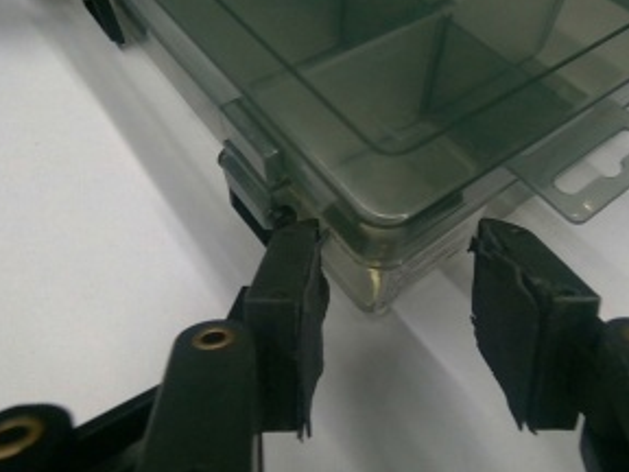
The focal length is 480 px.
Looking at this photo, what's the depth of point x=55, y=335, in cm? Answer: Roughly 13.0 centimetres.
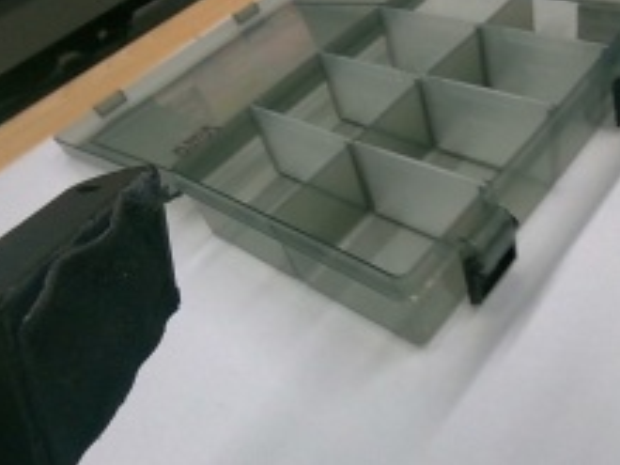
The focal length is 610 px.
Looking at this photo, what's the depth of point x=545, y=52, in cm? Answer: Roughly 26.5 centimetres.
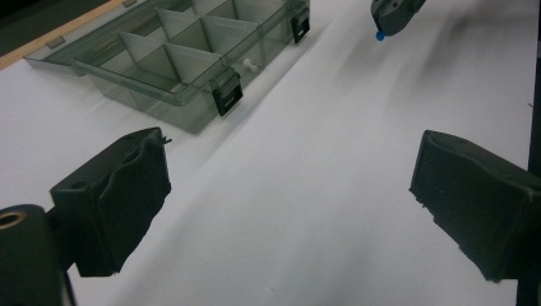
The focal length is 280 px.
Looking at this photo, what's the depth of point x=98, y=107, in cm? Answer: Roughly 25.5 centimetres.
